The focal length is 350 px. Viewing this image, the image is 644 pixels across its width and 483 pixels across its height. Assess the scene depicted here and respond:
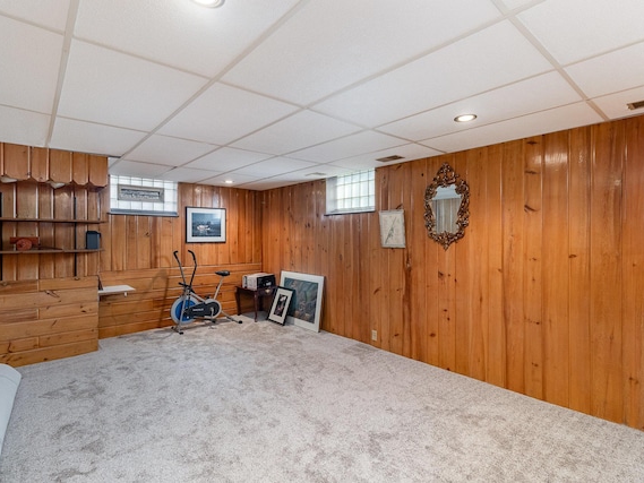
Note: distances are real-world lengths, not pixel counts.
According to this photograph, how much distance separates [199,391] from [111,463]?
1022 millimetres

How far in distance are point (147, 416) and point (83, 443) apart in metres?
0.45

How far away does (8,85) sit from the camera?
80.0 inches

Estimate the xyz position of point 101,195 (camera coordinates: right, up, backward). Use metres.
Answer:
(-2.90, 0.61, -4.48)

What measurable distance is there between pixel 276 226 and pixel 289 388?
3.46 metres

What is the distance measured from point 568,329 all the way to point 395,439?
1748mm

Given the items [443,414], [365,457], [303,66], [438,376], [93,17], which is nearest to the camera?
[93,17]

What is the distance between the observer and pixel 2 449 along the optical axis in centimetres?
226

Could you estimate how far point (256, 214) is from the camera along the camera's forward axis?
6571 millimetres

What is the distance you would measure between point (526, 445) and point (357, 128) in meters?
2.63

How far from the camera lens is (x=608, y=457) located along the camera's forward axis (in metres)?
2.29

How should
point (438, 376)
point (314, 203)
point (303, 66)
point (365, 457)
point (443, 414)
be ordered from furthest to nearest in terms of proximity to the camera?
point (314, 203)
point (438, 376)
point (443, 414)
point (365, 457)
point (303, 66)

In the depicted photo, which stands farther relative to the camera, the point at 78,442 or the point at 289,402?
the point at 289,402

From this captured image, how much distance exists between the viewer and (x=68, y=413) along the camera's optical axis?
2746 millimetres

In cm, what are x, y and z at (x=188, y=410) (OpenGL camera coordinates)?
(-111, -139, -283)

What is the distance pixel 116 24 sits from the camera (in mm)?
1467

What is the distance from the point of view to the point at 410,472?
2114 millimetres

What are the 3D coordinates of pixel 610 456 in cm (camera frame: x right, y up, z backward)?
(189, -141, -231)

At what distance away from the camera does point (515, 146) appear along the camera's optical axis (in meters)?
3.22

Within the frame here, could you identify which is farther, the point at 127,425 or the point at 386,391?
the point at 386,391

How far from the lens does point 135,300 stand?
200 inches

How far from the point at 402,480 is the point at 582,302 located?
6.72ft

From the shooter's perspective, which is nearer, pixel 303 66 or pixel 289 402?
pixel 303 66
